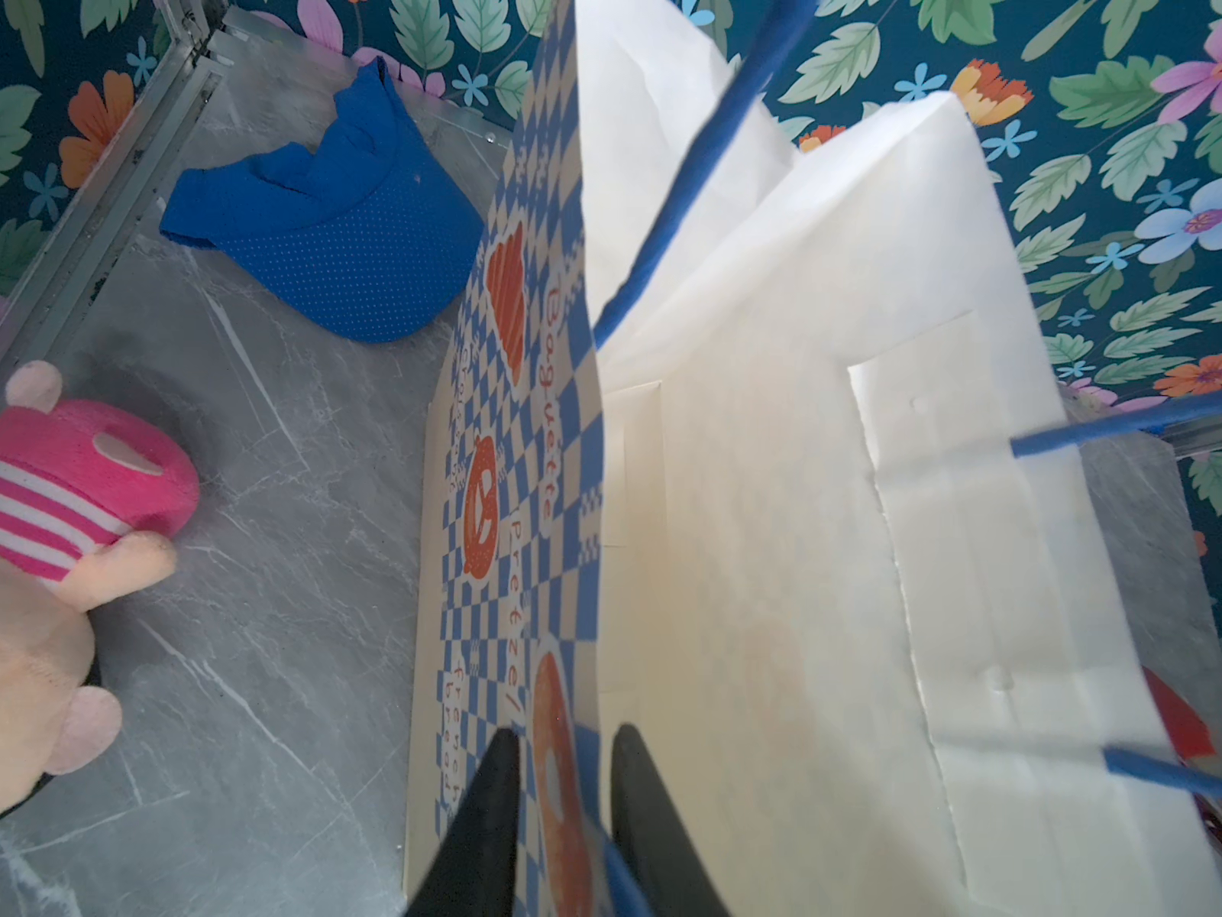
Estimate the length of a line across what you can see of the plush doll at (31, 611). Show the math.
Real span ~ 18.0 cm
Edge pixels: (31, 363), (31, 792)
Apparent span = 792 - 363 = 429 px
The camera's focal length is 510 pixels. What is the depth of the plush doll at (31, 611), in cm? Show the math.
Distance = focal length * real span / apparent span = 510 * 18.0 / 429 = 21.4 cm
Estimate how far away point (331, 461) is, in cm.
33.6
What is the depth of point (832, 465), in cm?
19.0
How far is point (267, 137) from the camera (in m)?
0.383
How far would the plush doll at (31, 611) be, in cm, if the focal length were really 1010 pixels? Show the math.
Distance = focal length * real span / apparent span = 1010 * 18.0 / 429 = 42.4 cm
